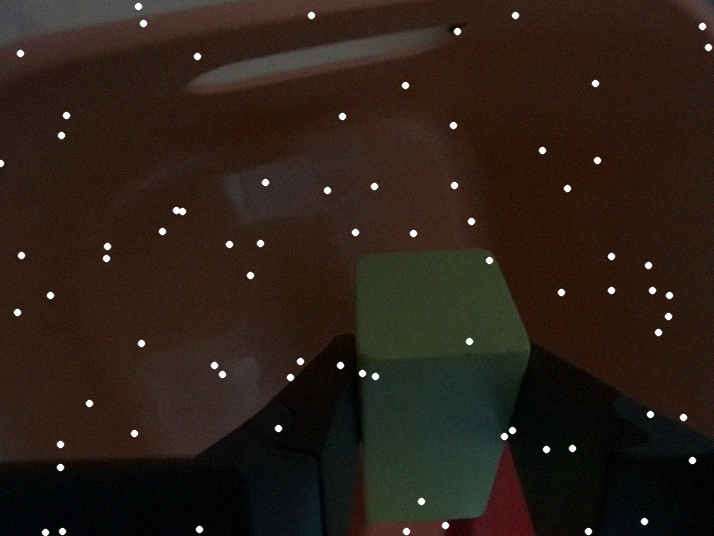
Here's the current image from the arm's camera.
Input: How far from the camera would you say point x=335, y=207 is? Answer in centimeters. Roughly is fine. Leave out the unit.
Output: 14
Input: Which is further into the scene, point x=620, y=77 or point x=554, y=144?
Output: point x=554, y=144
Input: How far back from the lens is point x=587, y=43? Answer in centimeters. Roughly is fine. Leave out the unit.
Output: 9
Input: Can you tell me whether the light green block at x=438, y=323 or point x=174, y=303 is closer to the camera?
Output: light green block at x=438, y=323
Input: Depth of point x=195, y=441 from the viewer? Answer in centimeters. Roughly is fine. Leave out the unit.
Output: 14
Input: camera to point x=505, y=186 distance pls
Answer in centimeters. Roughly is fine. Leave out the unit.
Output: 15
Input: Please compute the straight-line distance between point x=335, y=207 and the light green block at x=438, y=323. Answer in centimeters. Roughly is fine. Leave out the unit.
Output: 7
